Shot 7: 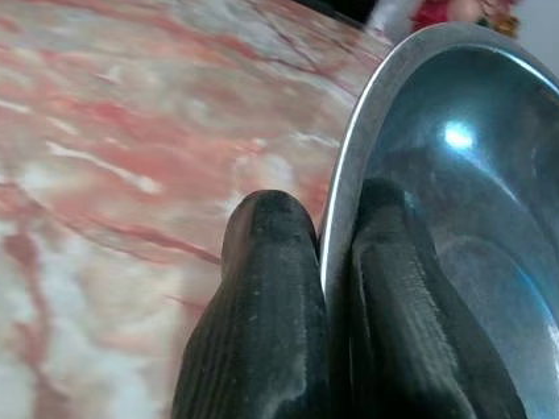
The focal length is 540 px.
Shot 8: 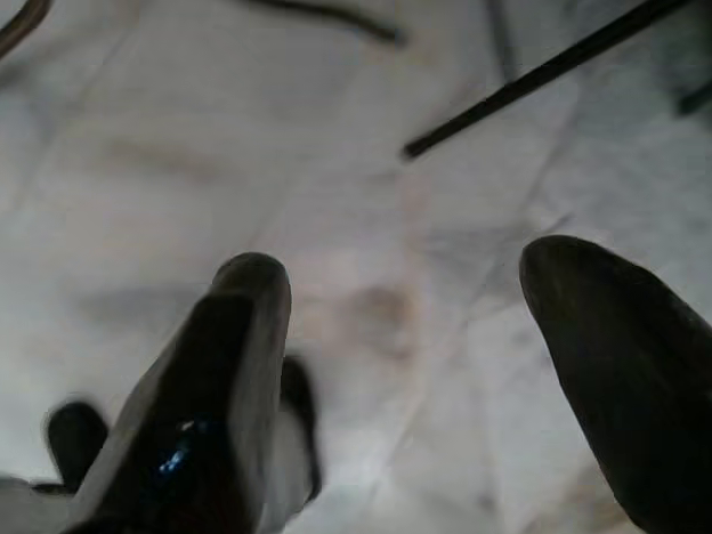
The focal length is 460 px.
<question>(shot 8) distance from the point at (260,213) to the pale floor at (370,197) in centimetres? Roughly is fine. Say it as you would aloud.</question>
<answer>Fifteen centimetres</answer>
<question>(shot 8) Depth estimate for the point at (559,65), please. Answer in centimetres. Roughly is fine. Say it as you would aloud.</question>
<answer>Forty-five centimetres</answer>
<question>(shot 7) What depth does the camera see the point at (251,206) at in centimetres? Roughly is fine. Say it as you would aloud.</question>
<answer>Nine centimetres</answer>
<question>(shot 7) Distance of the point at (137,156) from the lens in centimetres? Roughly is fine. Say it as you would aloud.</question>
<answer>Thirty-five centimetres</answer>
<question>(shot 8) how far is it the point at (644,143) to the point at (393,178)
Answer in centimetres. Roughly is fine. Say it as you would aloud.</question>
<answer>Forty-nine centimetres</answer>
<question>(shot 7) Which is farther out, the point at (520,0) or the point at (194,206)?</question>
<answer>The point at (520,0)</answer>
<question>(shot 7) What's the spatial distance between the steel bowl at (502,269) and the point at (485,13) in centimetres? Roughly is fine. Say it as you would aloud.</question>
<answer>One hundred eleven centimetres</answer>
